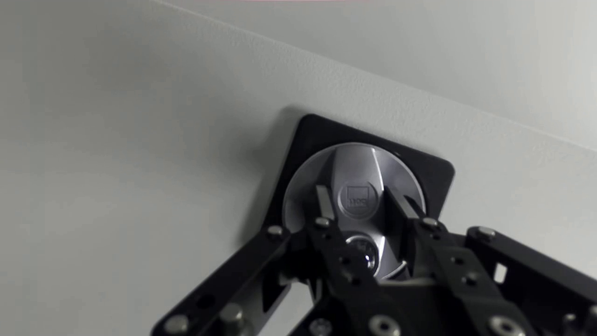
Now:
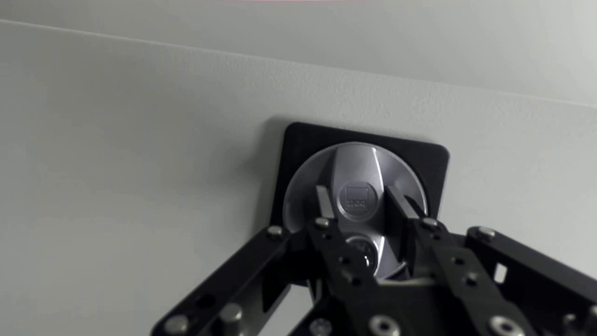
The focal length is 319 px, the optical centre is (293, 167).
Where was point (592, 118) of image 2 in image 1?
out of view
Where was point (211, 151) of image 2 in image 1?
[220, 132]
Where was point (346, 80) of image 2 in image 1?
[368, 82]
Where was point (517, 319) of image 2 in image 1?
on the gripper
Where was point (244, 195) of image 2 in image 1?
[247, 181]
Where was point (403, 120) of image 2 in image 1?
[416, 131]
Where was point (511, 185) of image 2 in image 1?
[510, 211]
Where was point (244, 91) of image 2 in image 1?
[264, 76]
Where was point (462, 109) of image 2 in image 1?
[474, 130]
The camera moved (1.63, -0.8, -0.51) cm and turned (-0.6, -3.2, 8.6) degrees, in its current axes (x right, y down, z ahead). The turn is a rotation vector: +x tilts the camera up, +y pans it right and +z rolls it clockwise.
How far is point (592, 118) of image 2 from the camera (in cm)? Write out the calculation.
In image 1: out of view, so can't triangulate
Depth ≈ 22.4 cm
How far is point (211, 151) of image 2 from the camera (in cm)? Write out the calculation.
In image 1: (220, 132)
Lens distortion: small
Without the rotation = (220, 132) rotated by (0.6, 3.2, -8.6) degrees = (234, 139)
Disparity in x = 234 − 211 = 23 px
Pixels from centre = 234 − 293 = -59 px
Depth = (focal length × move right − pixels from centre × move ahead) ÷ disparity = (319 × 1.63 − (-59) × (-0.51)) ÷ 23 = (519.97 − 30.09) ÷ 23 = 489.88 ÷ 23 = 21.3 cm
